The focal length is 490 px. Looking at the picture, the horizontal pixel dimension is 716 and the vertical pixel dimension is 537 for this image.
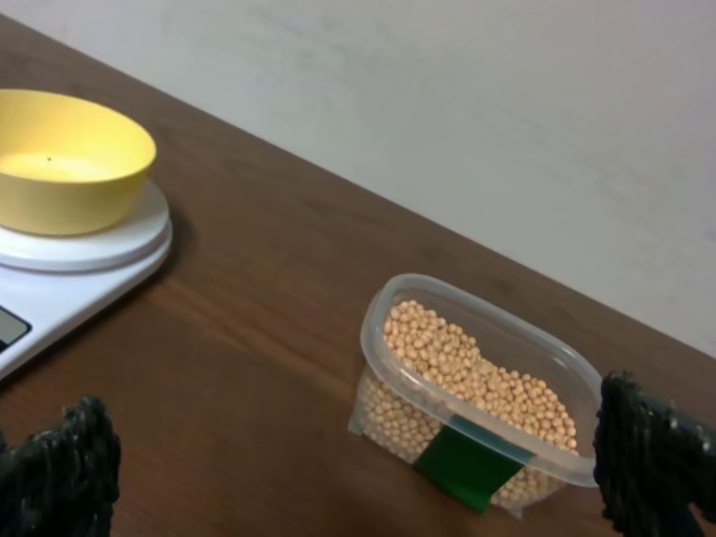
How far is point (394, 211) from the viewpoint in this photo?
59.6 cm

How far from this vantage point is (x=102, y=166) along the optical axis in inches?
13.30

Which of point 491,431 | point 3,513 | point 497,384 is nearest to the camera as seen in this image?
point 3,513

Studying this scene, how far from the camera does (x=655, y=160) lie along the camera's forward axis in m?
0.52

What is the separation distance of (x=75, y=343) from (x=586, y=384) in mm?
321

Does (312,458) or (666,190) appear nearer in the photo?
(312,458)

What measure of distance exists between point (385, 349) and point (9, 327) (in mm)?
198

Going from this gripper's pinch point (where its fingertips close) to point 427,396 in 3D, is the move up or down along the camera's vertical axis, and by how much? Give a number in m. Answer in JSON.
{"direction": "down", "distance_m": 0.031}

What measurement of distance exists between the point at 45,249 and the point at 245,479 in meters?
0.17

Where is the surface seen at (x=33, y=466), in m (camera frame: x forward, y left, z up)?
(0.074, 0.051, -0.031)

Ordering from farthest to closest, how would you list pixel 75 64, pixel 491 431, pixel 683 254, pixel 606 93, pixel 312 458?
pixel 75 64 → pixel 683 254 → pixel 606 93 → pixel 312 458 → pixel 491 431

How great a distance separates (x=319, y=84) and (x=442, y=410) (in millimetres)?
447

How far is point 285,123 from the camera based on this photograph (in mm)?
607

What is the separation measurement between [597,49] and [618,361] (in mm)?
314

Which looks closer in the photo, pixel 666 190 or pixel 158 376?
pixel 158 376

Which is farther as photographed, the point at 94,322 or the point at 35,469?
the point at 94,322

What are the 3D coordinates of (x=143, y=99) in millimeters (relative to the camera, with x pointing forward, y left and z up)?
(600, 271, 214)

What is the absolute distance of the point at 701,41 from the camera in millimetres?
463

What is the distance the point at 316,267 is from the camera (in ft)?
1.42

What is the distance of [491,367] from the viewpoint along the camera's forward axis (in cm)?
32.6

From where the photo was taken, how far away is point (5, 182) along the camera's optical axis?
0.800 ft

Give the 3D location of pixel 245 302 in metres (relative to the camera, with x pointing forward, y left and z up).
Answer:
(0.362, 0.085, -0.025)

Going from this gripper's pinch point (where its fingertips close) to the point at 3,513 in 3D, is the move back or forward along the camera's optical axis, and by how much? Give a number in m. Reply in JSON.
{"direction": "back", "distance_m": 0.027}

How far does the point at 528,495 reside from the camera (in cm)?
27.3

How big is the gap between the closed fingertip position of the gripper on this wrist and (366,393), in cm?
19.4

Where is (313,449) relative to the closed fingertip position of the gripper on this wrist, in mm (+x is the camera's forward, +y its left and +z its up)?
(185, 22, -71)

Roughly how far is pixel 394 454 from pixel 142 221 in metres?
0.23
